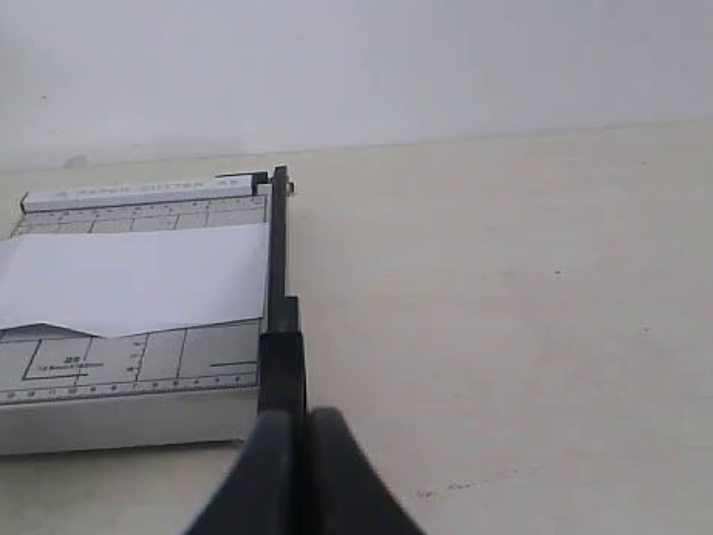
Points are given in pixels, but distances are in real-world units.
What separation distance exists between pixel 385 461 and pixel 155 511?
0.110 metres

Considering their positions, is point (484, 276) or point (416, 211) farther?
point (416, 211)

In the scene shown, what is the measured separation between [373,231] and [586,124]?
0.250m

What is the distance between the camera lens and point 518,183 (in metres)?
0.608

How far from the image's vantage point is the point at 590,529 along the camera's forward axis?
337 mm

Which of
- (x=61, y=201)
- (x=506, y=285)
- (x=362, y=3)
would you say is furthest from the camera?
(x=362, y=3)

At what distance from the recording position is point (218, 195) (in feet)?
1.735

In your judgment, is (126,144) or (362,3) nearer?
(362,3)

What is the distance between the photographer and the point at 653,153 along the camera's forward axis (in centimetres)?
63.8

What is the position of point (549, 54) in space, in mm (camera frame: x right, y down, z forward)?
(160, -177, 651)

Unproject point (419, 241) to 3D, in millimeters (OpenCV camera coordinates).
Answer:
(44, -18, 541)

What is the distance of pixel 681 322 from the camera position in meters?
0.454

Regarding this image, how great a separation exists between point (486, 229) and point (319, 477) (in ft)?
1.538

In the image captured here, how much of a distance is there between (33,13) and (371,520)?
631 mm

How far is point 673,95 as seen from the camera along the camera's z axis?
0.677m

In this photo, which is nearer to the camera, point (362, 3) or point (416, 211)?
point (416, 211)

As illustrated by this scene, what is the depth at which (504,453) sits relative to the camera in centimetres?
37.4

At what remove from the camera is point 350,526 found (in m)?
0.084

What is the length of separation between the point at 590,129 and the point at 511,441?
38.9 centimetres

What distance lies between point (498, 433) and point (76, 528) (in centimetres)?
20.4

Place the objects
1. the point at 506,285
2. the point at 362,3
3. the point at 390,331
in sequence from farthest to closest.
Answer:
the point at 362,3, the point at 506,285, the point at 390,331

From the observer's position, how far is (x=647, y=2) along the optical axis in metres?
0.631

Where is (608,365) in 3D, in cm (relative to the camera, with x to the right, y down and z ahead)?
(13.4, 5.2, 42.5)
